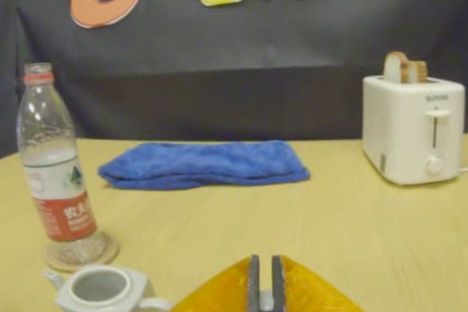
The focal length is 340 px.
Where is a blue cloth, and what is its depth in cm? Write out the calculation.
Position in the image: (161, 166)
Edges: (99, 168), (300, 163)
Span in the image = √((300 - 99)² + (168 - 163)²) = 201 px
Physical span ≈ 32.3 cm
Distance from the camera = focal length × physical span / span in the image = 340 × 32.3 / 201 = 54.6 cm
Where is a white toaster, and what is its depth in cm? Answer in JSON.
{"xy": [410, 110], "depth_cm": 40.7}
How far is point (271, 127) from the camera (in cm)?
72.6
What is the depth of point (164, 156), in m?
0.566
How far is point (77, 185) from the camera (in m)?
0.260
